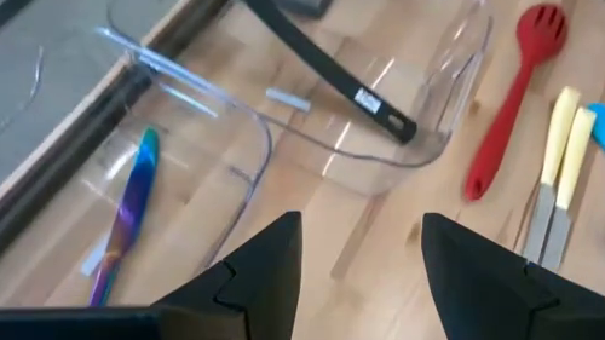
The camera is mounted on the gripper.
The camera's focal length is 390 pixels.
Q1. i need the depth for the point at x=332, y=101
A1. 14.8 in.

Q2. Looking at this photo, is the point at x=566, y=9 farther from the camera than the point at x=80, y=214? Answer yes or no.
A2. Yes.

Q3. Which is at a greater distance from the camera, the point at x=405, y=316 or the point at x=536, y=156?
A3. The point at x=536, y=156.

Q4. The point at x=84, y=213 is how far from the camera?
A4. 13.0 in.

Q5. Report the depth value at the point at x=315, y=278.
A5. 12.5 in.

